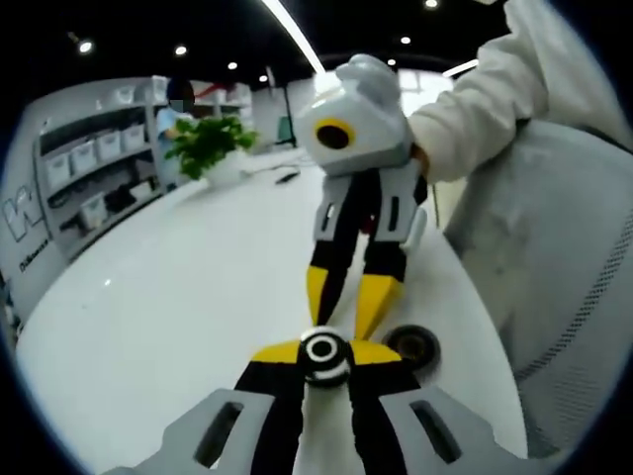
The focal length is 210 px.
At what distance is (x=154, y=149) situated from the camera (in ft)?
5.060

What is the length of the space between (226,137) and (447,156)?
0.677 m

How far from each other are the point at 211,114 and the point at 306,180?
139.84 inches

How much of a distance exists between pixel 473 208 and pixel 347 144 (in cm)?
21.0

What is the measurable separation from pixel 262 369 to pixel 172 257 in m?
0.319

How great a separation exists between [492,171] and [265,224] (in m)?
0.361

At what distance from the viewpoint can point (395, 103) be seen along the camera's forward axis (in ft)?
0.383

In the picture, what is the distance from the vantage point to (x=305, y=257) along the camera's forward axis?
0.815ft

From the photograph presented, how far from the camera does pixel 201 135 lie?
0.560m

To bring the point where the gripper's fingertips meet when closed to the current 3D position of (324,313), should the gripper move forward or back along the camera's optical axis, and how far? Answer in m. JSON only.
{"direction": "forward", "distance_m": 0.036}

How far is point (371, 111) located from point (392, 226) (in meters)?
0.076

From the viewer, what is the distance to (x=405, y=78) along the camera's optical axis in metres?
3.608

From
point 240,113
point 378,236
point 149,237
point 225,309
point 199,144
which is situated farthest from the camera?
point 240,113

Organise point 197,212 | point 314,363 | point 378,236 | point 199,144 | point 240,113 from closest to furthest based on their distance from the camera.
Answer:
point 314,363
point 378,236
point 197,212
point 199,144
point 240,113

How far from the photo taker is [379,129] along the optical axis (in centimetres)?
11.6

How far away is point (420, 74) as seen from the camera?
3.444 metres

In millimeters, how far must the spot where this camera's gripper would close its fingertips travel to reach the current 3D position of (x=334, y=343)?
11

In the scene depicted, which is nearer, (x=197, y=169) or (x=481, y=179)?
(x=481, y=179)

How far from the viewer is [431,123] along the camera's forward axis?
0.175m

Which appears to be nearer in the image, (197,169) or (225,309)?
(225,309)

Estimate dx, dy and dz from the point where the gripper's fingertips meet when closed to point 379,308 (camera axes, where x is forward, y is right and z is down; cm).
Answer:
(0.4, 3.1, -1.9)

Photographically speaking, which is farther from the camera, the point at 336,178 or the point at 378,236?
the point at 336,178

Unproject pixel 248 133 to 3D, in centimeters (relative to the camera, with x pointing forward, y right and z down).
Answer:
(65.6, -26.3, -39.5)

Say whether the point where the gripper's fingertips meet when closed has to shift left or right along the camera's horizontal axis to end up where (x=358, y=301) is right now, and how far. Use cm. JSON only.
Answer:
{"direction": "right", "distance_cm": 2.0}

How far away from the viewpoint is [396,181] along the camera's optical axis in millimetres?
139

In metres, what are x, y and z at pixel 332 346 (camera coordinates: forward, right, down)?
(0.122, 0.007, 0.066)

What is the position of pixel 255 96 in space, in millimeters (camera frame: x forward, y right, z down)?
(4073, -1610, -3574)
